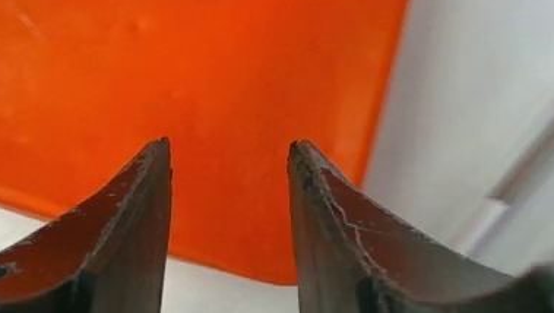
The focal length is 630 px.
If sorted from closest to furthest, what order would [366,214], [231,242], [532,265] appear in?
1. [366,214]
2. [231,242]
3. [532,265]

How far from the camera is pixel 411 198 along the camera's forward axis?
0.291 meters

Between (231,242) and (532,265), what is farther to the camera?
(532,265)

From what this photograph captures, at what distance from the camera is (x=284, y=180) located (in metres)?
0.224

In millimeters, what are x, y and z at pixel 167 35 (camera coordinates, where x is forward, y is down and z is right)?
(228, -45, -41)

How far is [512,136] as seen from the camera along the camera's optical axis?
29.6 cm

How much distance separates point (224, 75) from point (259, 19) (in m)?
0.025

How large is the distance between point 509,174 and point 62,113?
0.640 ft

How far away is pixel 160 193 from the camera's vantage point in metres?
0.107

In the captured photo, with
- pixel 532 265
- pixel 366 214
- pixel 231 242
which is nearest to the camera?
pixel 366 214

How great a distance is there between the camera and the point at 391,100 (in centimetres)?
29.4

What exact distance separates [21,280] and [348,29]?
0.180m

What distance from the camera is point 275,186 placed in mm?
224

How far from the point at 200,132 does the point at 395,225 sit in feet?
0.441

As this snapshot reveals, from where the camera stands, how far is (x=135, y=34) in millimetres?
227

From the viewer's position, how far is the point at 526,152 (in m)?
0.295

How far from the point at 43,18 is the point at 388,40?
0.128m

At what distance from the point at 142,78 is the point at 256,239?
0.070m

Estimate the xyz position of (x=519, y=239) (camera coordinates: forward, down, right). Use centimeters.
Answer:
(29.2, 3.5, 10.7)

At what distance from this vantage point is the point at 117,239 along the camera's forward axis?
9.0cm

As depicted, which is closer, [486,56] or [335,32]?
[335,32]

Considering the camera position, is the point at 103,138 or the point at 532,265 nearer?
the point at 103,138

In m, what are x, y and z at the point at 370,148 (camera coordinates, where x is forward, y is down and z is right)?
(0.229, -0.004, 0.033)
